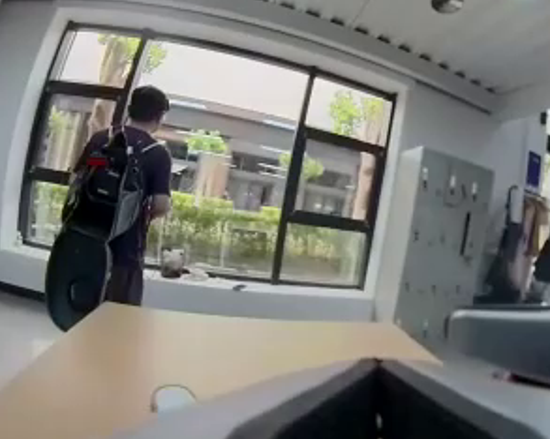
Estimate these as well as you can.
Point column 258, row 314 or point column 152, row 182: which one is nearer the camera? point column 152, row 182
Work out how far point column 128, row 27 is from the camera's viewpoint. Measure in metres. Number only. 2.44
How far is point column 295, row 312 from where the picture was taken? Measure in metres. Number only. 2.48
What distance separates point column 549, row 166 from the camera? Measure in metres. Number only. 2.73
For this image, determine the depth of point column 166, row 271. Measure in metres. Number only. 2.46
